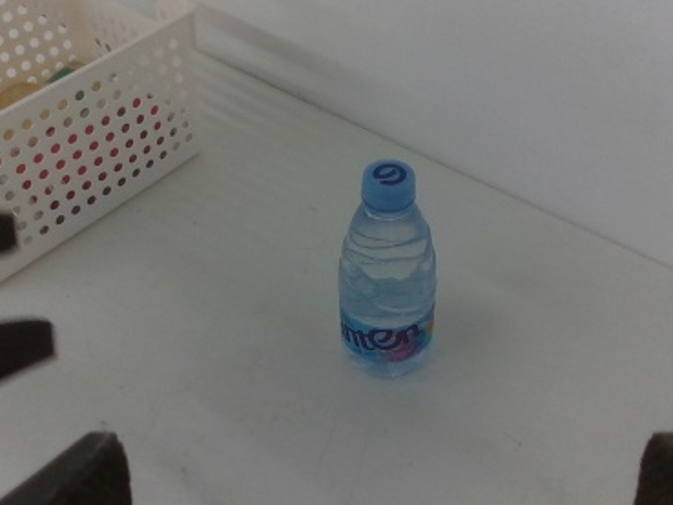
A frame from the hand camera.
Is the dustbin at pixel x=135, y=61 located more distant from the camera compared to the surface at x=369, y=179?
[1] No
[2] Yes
2
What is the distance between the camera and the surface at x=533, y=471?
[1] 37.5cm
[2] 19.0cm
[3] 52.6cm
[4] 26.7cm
3
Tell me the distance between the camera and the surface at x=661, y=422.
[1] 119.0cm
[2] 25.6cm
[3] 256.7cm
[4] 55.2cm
4
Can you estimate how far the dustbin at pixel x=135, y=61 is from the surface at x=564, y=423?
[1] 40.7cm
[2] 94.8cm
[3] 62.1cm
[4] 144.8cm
1
